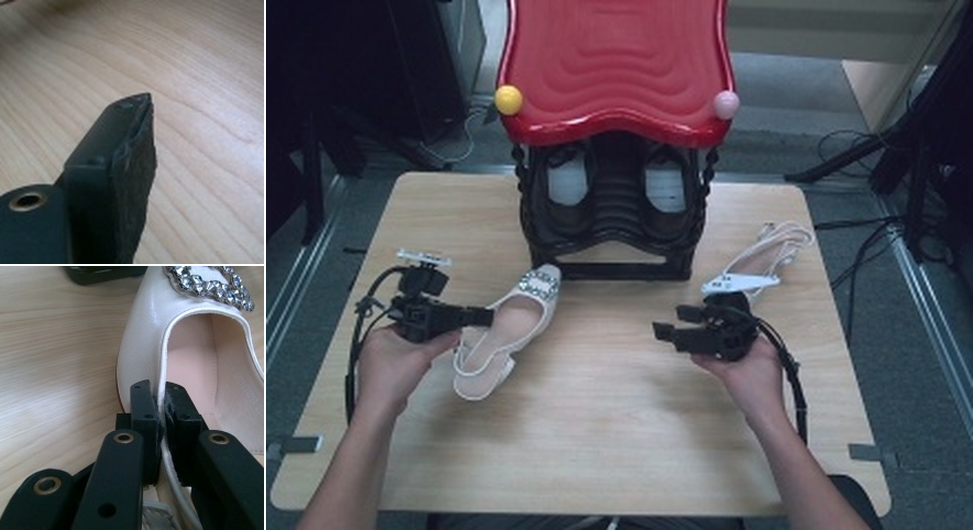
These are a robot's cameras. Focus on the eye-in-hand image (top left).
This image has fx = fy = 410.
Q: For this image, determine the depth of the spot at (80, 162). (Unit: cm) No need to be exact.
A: 7 cm
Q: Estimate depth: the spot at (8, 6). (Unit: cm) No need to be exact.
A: 32 cm
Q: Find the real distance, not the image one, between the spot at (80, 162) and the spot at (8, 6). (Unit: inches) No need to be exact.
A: 11 in
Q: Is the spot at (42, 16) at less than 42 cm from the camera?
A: yes
